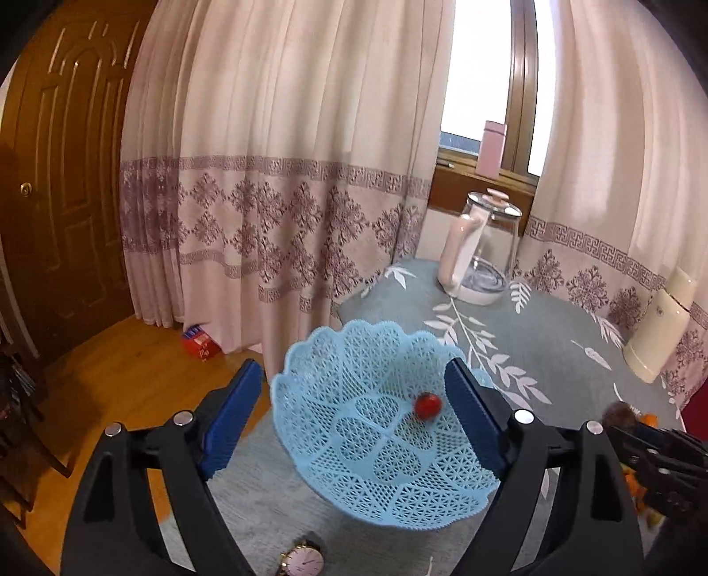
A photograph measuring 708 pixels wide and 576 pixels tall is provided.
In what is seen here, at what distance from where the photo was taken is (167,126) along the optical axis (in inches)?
33.37

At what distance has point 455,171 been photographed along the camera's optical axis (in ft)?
2.030

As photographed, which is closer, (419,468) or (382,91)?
(419,468)

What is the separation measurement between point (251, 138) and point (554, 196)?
0.904 metres

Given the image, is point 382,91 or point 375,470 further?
point 382,91

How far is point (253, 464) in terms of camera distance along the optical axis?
187 millimetres

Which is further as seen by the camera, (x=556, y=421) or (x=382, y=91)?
(x=382, y=91)

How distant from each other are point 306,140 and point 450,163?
41.2 cm

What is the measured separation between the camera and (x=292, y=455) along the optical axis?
150mm

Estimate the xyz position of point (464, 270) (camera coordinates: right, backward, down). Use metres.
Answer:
(0.202, -0.454, -0.035)

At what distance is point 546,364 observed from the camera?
34.0 cm

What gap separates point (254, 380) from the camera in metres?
0.103

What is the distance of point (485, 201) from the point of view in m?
0.425

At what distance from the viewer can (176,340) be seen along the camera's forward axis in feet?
3.955

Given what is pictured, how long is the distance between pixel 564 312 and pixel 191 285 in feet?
4.389

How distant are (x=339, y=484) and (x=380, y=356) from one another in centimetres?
14.8

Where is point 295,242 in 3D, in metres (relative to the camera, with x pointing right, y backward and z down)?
(-0.166, -0.797, -0.145)

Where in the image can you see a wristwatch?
[303, 562]
